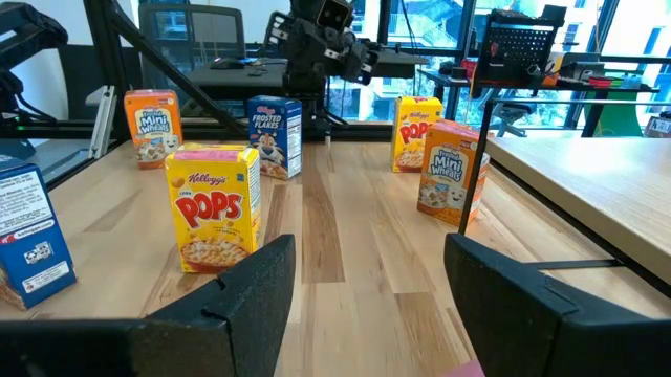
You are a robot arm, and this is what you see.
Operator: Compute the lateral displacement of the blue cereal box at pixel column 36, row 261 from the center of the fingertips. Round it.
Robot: left 0.27 m
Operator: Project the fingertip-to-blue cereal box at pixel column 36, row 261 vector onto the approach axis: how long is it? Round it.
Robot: 0.15 m
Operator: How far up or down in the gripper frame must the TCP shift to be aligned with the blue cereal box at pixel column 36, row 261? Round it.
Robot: down 0.10 m
